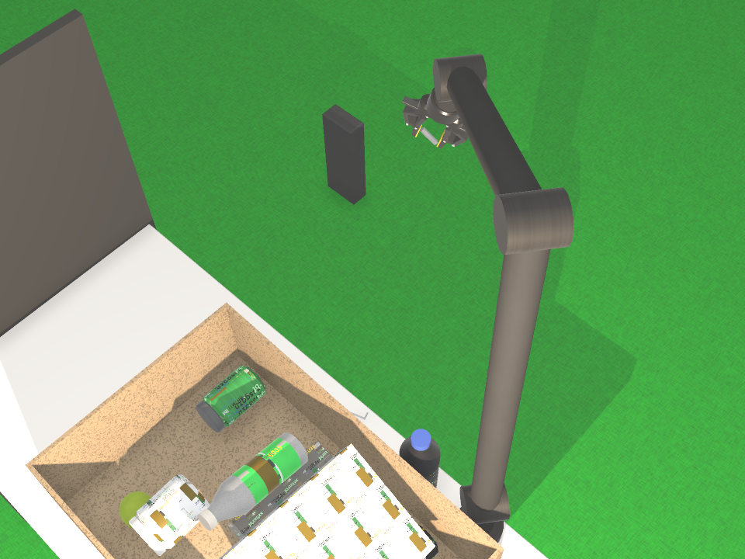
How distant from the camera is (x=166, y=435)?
1.60 metres

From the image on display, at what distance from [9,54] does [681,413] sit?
172.9cm

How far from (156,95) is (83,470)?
1.69 metres

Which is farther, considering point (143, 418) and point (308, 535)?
point (143, 418)

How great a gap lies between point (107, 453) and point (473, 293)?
4.014ft

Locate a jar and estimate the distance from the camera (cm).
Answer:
(169, 514), 140.9 cm

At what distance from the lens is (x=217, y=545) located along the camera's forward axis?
1487 millimetres

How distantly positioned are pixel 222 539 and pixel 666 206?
171.0 centimetres

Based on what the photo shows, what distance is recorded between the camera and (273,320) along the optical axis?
2457 mm

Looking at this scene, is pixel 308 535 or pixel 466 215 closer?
pixel 308 535

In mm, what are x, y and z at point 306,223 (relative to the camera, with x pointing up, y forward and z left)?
(158, 2634, 187)

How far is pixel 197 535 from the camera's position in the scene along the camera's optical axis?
1497mm

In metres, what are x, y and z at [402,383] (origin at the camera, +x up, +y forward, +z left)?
(-0.263, 2.348, -0.076)

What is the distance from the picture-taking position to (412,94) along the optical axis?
2.92 metres

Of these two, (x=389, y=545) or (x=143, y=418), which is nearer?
(x=389, y=545)

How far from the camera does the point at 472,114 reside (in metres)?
1.10

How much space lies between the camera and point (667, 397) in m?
2.32

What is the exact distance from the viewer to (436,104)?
52.42 inches
